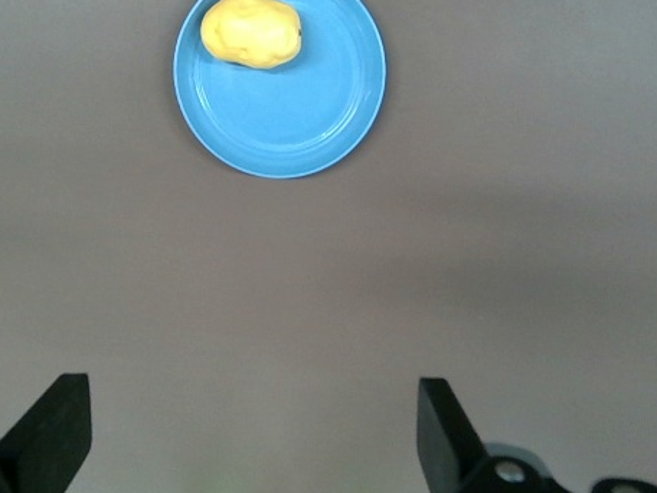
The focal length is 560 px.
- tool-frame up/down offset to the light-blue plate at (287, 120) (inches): up 3
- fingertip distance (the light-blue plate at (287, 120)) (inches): 16
